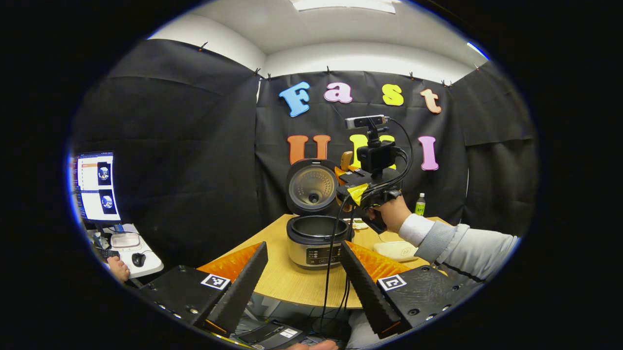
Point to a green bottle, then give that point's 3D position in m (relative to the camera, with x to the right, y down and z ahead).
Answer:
(420, 205), at (0.679, 0.210, 0.784)

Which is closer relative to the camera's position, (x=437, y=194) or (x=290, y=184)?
(x=290, y=184)

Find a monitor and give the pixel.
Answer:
[96,186]

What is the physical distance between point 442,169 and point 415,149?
32.4cm

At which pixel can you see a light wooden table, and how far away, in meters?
(291, 283), 0.361 meters

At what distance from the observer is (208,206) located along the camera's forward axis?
0.795 meters

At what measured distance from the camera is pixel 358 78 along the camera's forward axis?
107.0cm

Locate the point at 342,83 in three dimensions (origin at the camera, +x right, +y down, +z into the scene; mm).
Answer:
(262, -883, 1092)

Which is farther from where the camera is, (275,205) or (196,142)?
(275,205)

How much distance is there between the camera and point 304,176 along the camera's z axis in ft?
1.940

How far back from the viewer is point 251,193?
3.622ft

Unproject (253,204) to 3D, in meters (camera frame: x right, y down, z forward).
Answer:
(-0.444, 0.255, 1.109)

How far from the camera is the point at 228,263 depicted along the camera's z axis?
9.1 cm

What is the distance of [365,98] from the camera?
1.075 metres

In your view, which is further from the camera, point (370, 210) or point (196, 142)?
point (196, 142)

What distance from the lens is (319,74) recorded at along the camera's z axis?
3.648 feet

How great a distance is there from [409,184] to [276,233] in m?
1.001

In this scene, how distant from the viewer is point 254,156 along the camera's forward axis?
44.36 inches

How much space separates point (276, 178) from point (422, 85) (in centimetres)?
166.3

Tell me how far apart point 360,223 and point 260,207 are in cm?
74.4

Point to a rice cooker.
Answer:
(313, 241)
